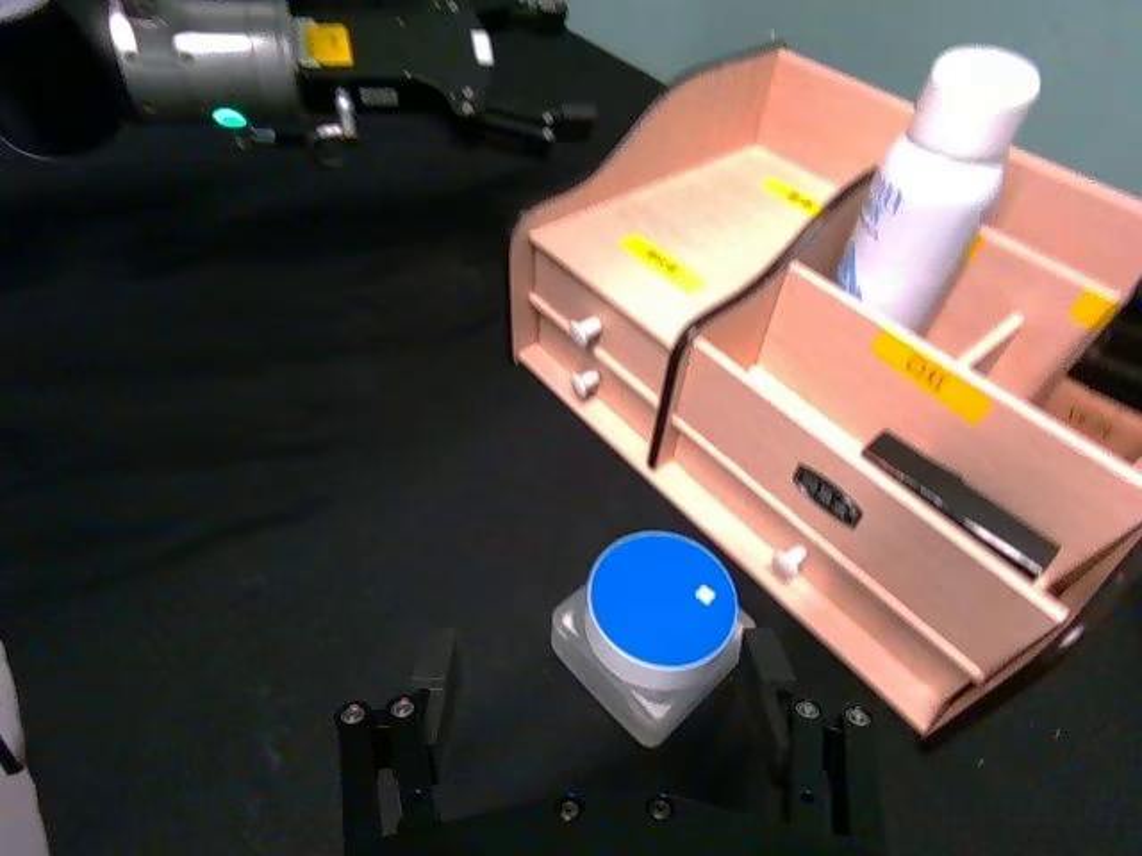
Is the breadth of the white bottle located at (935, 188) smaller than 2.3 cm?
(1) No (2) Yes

(1)

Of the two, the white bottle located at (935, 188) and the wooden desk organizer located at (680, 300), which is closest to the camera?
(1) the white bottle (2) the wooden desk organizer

(1)

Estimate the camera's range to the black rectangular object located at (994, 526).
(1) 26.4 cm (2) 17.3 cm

(1)

